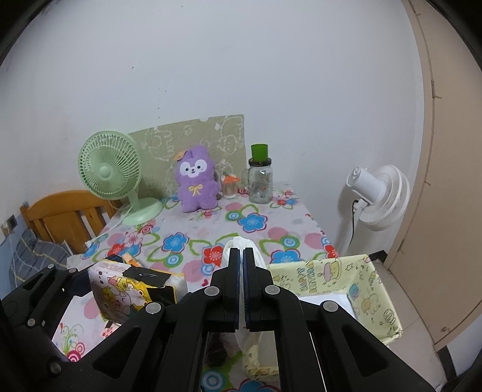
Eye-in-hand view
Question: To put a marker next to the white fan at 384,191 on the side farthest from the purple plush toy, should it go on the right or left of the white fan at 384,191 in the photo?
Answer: right

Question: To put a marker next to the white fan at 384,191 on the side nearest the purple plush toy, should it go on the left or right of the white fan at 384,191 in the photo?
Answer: left

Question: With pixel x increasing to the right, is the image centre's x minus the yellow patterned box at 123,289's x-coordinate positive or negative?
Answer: positive

